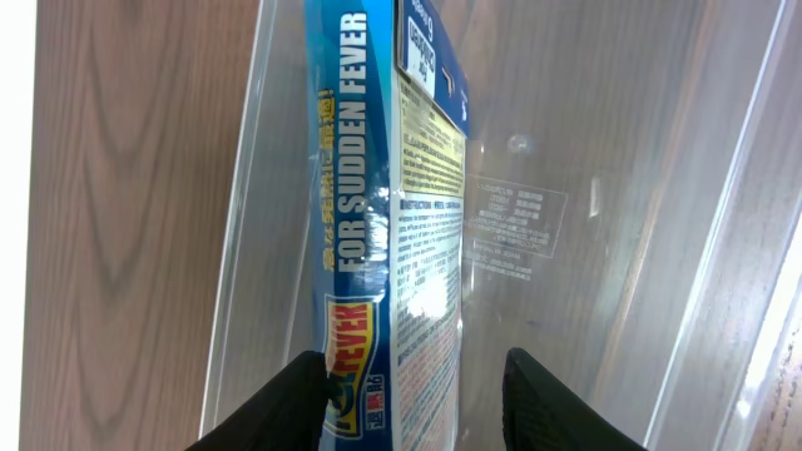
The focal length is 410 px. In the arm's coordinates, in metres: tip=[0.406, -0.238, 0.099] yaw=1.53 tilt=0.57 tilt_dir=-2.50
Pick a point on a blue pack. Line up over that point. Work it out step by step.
Blue pack: pixel (385, 80)
Going straight down, the gripper lands at: (400, 370)
Error right in the image ≈ -0.002 m
Error up in the image ≈ 0.066 m
Image right, in the arm's axes = (cos(yaw), sin(yaw)) = (cos(1.53), sin(1.53)) = (0.041, 0.999)
Image up, in the arm's axes = (-sin(yaw), cos(yaw)) = (-0.999, 0.041)
Move = error right · image right + error up · image up = -0.002 · (0.041, 0.999) + 0.066 · (-0.999, 0.041) = (-0.066, 0.001) m
Target = tip + move = (0.406, -0.238) + (-0.066, 0.001) = (0.340, -0.237) m
Length of the move = √((-0.066)² + 0.001²) = 0.066 m
Lined up already (within 0.02 m)? 0.066 ≥ 0.02, so no
